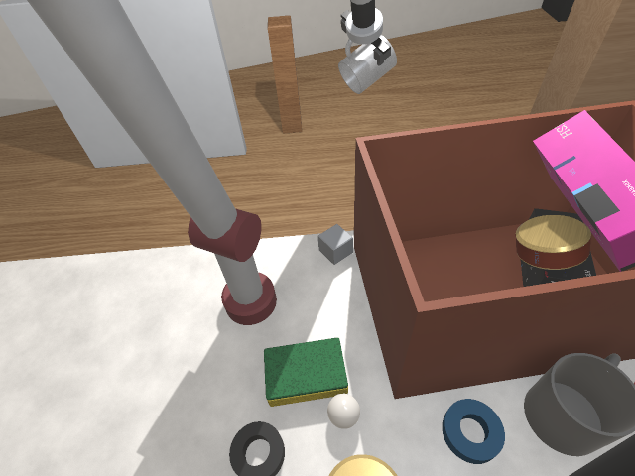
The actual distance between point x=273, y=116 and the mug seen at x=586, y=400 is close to 1.922 m.
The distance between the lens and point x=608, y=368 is 0.431 m.
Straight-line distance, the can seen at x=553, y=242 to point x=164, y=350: 0.547 m.
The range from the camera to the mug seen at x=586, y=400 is 0.481 m.
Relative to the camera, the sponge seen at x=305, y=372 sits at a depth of 0.496 m.
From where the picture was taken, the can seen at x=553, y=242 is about 0.489 m away.
